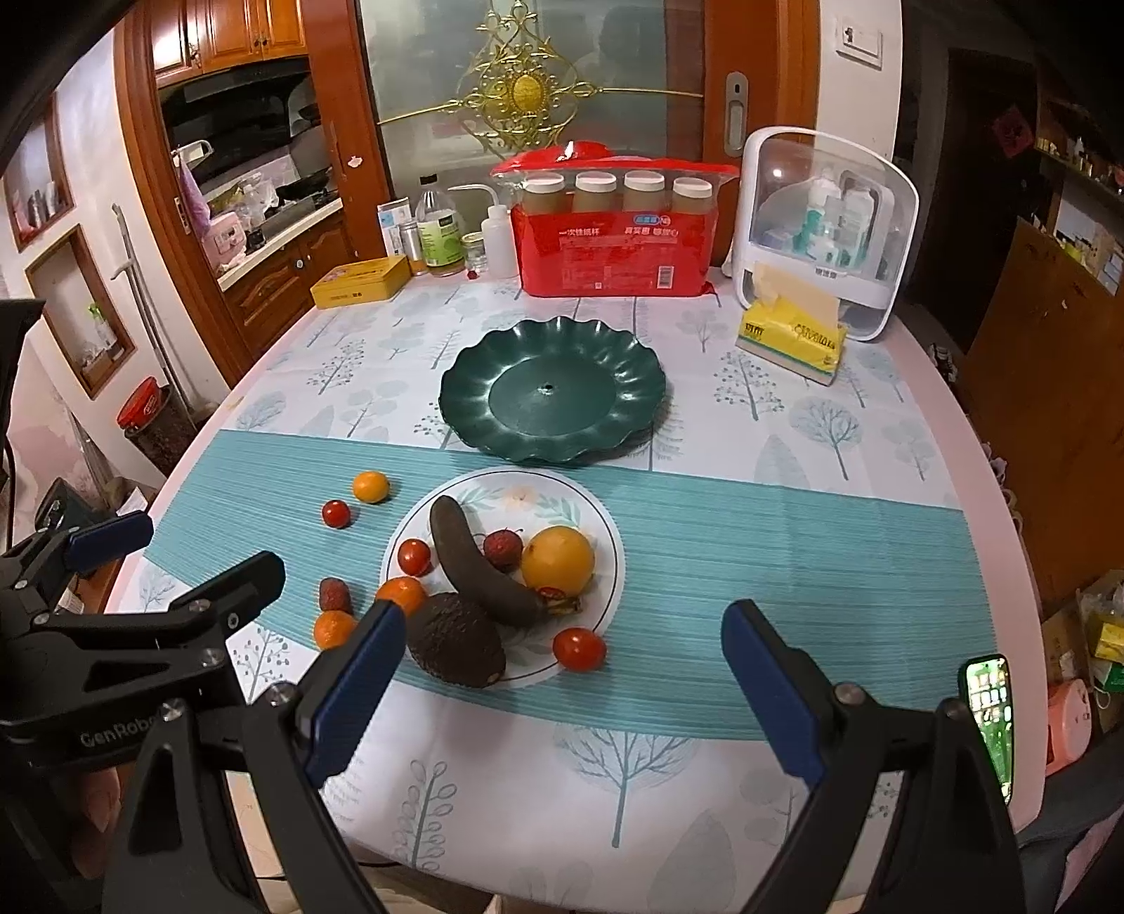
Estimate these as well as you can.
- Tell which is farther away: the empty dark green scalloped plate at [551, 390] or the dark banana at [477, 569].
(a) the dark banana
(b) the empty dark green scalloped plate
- b
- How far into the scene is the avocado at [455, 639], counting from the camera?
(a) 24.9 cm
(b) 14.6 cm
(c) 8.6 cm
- a
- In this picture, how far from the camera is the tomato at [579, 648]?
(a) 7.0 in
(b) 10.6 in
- b
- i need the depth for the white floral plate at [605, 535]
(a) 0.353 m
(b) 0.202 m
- a
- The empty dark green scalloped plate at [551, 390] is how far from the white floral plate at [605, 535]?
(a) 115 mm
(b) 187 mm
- b
